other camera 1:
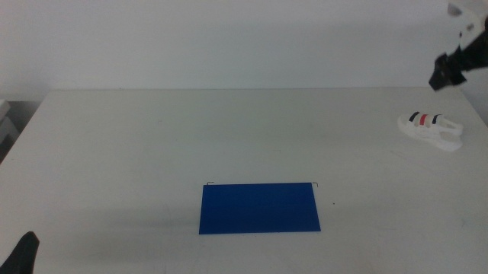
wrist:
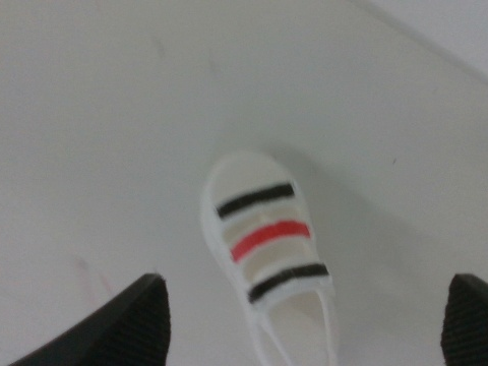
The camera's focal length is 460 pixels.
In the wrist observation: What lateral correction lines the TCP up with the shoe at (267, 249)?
1.4 centimetres to the left

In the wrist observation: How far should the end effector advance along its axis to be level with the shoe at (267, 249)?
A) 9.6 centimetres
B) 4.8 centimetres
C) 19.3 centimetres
A

